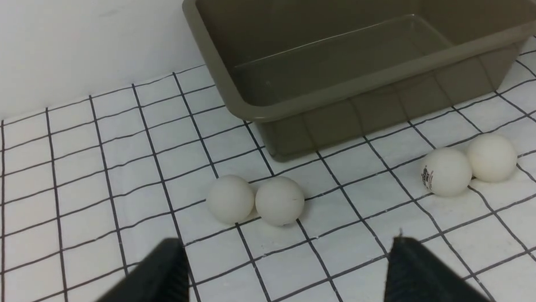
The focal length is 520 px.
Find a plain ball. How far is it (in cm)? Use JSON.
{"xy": [230, 199], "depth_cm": 42.5}
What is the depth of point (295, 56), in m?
0.597
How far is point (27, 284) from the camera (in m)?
0.419
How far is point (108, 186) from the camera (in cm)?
48.9
